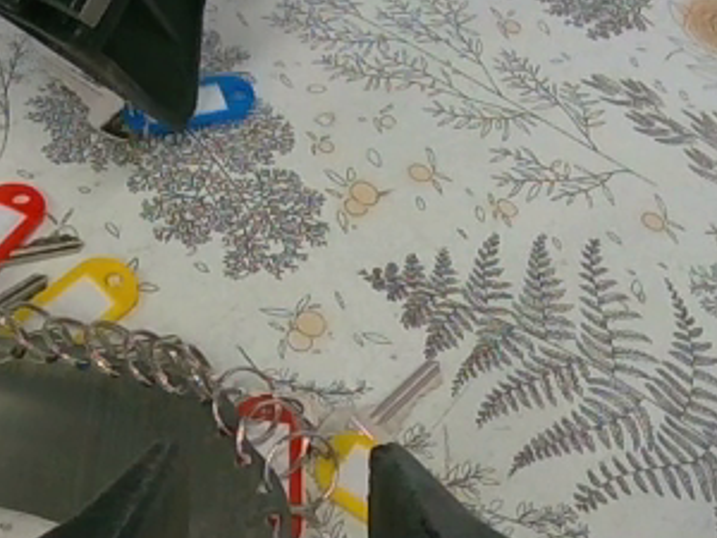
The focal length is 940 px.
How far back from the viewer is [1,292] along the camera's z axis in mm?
289

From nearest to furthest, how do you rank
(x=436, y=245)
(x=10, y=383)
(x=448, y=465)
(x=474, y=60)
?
(x=10, y=383), (x=448, y=465), (x=436, y=245), (x=474, y=60)

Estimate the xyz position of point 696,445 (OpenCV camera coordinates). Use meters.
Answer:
(0.107, 0.057, 0.303)

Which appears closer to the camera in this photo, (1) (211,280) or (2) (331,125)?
(1) (211,280)

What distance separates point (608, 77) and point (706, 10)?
0.240 ft

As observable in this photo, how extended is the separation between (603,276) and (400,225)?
2.89 inches

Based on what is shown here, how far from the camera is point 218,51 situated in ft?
1.206

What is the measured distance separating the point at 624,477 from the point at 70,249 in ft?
0.624

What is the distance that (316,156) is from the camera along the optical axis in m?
0.345

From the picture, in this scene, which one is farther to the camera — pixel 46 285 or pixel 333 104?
pixel 333 104

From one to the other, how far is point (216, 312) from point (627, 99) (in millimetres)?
198

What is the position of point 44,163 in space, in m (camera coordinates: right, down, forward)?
(-0.109, -0.036, 0.320)

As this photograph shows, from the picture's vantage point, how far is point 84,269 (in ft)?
0.978

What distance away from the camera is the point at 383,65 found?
0.379m

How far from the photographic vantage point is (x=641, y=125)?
1.265 feet

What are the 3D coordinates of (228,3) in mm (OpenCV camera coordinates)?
(-53, -107, 384)

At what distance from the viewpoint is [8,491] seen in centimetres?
24.6

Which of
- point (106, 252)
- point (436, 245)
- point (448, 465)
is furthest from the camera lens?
point (436, 245)

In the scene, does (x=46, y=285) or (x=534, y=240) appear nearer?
(x=46, y=285)

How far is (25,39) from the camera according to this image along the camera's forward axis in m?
0.352

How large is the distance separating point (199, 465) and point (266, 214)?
100 mm

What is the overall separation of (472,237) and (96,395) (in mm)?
145

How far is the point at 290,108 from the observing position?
1.170ft
